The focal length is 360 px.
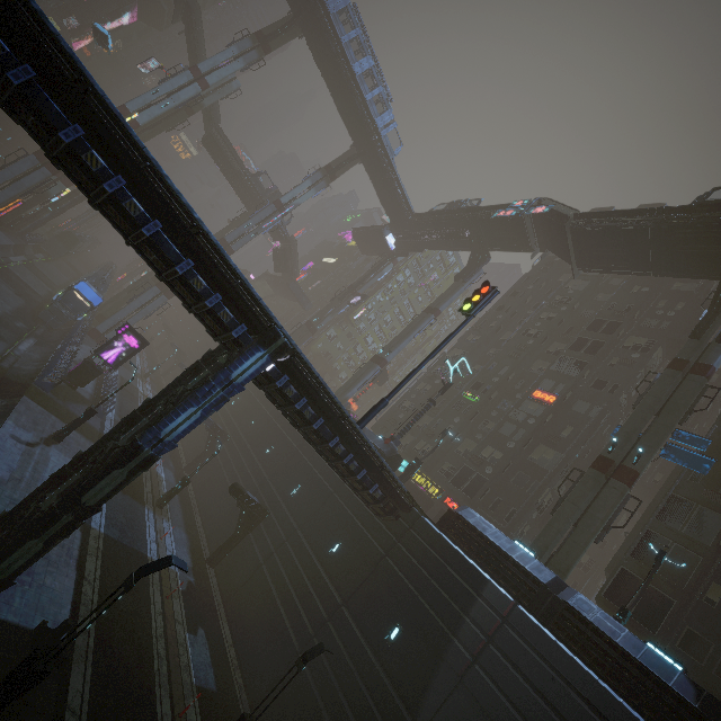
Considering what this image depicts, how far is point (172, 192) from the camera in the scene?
1095 cm

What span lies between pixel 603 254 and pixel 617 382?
11474mm

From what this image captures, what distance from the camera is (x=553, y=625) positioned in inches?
561

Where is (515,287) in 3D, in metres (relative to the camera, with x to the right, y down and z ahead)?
(20.48, -9.61, 47.66)

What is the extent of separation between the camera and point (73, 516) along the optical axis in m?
11.6

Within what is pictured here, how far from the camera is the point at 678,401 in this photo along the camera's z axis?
21875 mm

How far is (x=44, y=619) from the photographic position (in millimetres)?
11961

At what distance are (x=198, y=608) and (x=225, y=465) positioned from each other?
13.6m

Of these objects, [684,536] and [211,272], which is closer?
[211,272]

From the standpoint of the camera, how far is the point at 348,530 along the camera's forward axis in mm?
21219

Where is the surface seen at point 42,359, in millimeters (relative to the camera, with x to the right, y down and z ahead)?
(-24291, -43, 27516)

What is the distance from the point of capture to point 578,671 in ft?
41.4

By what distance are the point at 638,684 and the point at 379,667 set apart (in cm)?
953

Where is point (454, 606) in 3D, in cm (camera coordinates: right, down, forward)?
(413, 1082, 1584)

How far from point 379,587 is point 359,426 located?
866 centimetres

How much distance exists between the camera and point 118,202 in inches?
408

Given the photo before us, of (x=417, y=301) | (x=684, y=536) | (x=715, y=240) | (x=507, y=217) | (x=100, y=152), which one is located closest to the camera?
(x=100, y=152)

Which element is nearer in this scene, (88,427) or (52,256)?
(88,427)

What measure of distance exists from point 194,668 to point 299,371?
14.1 metres

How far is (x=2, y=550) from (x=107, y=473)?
3.38m

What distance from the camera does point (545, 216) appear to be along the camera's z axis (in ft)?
113

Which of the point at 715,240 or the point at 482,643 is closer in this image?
the point at 482,643

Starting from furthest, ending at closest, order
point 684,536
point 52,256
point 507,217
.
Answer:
point 52,256, point 507,217, point 684,536
